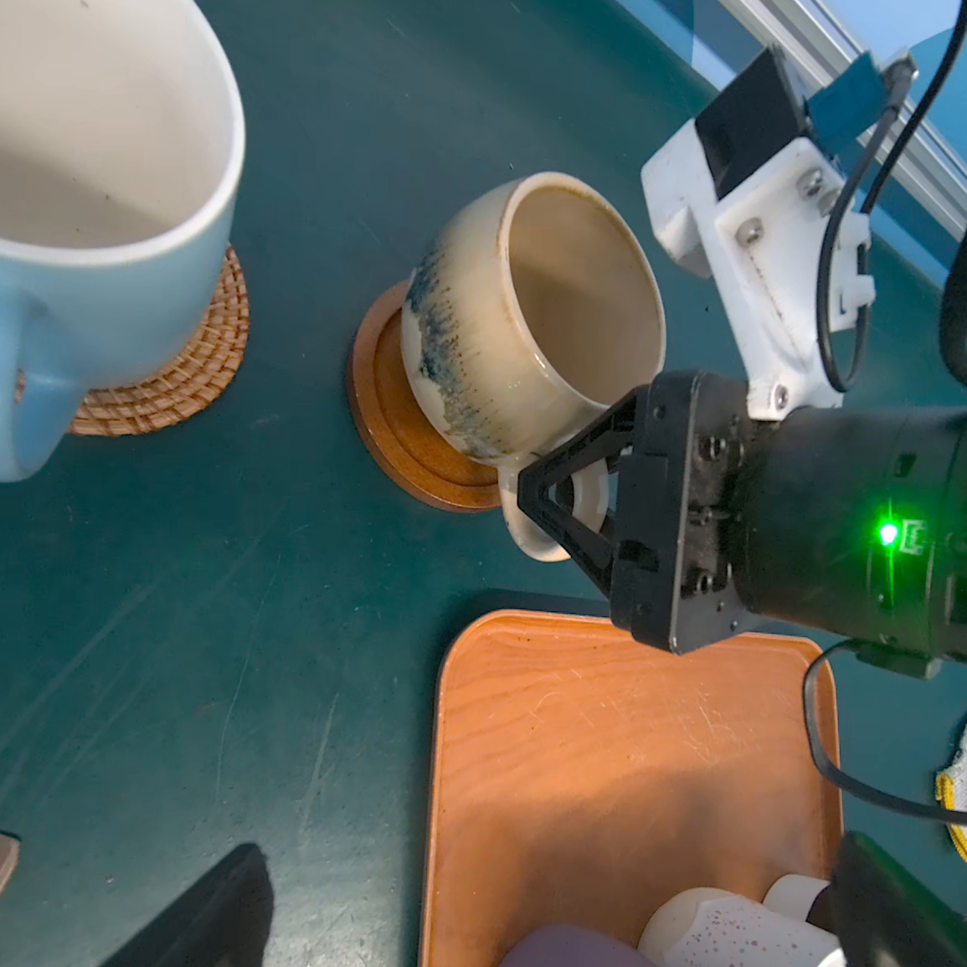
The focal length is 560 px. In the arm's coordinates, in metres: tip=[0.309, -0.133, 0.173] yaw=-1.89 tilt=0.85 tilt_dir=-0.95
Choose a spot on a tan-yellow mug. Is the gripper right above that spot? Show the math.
Tan-yellow mug: pixel (510, 315)
Spot straight below the gripper: (317, 740)
Offset right in the picture: about 0.025 m
Offset up in the picture: about 0.128 m
Picture right, in the arm's axes = (cos(yaw), sin(yaw)) = (cos(-1.89), sin(-1.89)) = (-0.314, -0.949)
Picture up, in the arm's axes = (-sin(yaw), cos(yaw)) = (0.949, -0.314)
Move = offset right * picture right + offset up * picture up = 0.025 * (-0.314, -0.949) + 0.128 * (0.949, -0.314) = (0.114, -0.064) m
Goal = tip + move = (0.309, -0.133) + (0.114, -0.064) = (0.423, -0.197) m
Length of the move = sqrt(0.114^2 + (-0.064)^2) = 0.131 m
Lined up (within 0.02 m)? 0.131 >= 0.02, so no
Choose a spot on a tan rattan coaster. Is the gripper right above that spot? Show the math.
Tan rattan coaster: pixel (152, 406)
Spot straight below the gripper: (317, 740)
Offset right in the picture: about -0.066 m
Offset up in the picture: about 0.114 m
Picture right, in the arm's axes = (cos(yaw), sin(yaw)) = (cos(-1.89), sin(-1.89)) = (-0.314, -0.949)
Picture up, in the arm's axes = (-sin(yaw), cos(yaw)) = (0.949, -0.314)
Move = offset right * picture right + offset up * picture up = -0.066 * (-0.314, -0.949) + 0.114 * (0.949, -0.314) = (0.129, 0.027) m
Goal = tip + move = (0.309, -0.133) + (0.129, 0.027) = (0.438, -0.106) m
Length of the move = sqrt(0.129^2 + 0.027^2) = 0.132 m
Lined up (within 0.02 m)? 0.132 >= 0.02, so no
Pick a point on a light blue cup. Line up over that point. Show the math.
Light blue cup: pixel (13, 130)
Spot straight below the gripper: (317, 740)
Offset right in the picture: about -0.103 m
Offset up in the picture: about 0.168 m
Picture right, in the arm's axes = (cos(yaw), sin(yaw)) = (cos(-1.89), sin(-1.89)) = (-0.314, -0.949)
Picture up, in the arm's axes = (-sin(yaw), cos(yaw)) = (0.949, -0.314)
Move = offset right * picture right + offset up * picture up = -0.103 * (-0.314, -0.949) + 0.168 * (0.949, -0.314) = (0.192, 0.045) m
Goal = tip + move = (0.309, -0.133) + (0.192, 0.045) = (0.501, -0.088) m
Length of the move = sqrt(0.192^2 + 0.045^2) = 0.197 m
Lined up before moving (within 0.02 m)? 0.197 >= 0.02, so no
